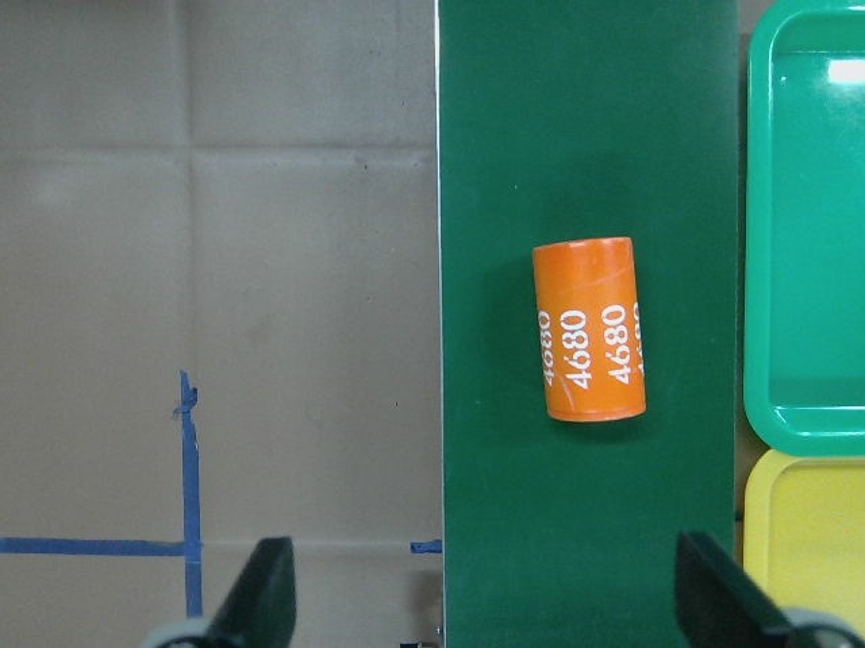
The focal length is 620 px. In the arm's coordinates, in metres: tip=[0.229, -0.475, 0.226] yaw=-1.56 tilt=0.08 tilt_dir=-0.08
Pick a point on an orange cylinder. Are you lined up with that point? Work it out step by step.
Orange cylinder: pixel (584, 277)
Where the gripper would land: (458, 436)
Gap right in the image ~ 0.057 m
Gap up in the image ~ 0.078 m
Image right, in the arm's axes = (cos(yaw), sin(yaw)) = (cos(-1.56), sin(-1.56)) = (0.011, -1.000)
Image up, in the arm's axes = (-sin(yaw), cos(yaw)) = (1.000, 0.011)
Move = gap right * image right + gap up * image up = 0.057 * (0.011, -1.000) + 0.078 * (1.000, 0.011) = (0.079, -0.056) m
Goal = tip + move = (0.229, -0.475) + (0.079, -0.056) = (0.308, -0.531) m
Length of the move = sqrt(0.079**2 + (-0.056)**2) = 0.097 m
Lined up (within 0.02 m)? 0.097 >= 0.02, so no
